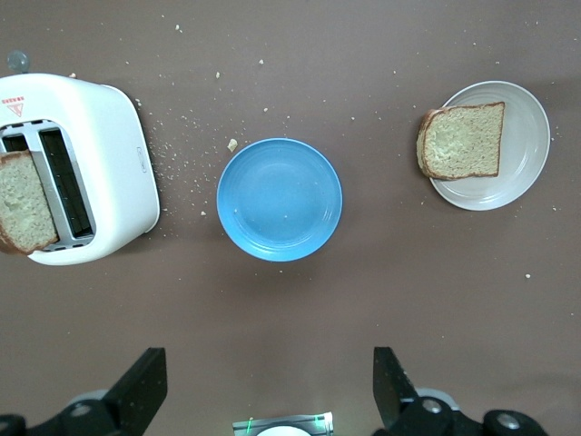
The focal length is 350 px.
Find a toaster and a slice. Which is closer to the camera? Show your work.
Toaster: pixel (79, 127), depth ~ 39.2 cm
Slice: pixel (458, 136), depth ~ 52.4 cm
Comparison: 39.2 < 52.4
Closer: toaster
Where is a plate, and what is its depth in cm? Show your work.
Position in the image: (279, 186)
Endpoints: (217, 199), (341, 199)
Apparent size = 341 - 217 = 124 px
True size ~ 19.8 cm
Distance = focal length * true size / apparent size = 350 * 19.8 / 124 = 55.9 cm
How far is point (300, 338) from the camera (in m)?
0.65
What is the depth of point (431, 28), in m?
0.52
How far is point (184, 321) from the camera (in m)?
0.63
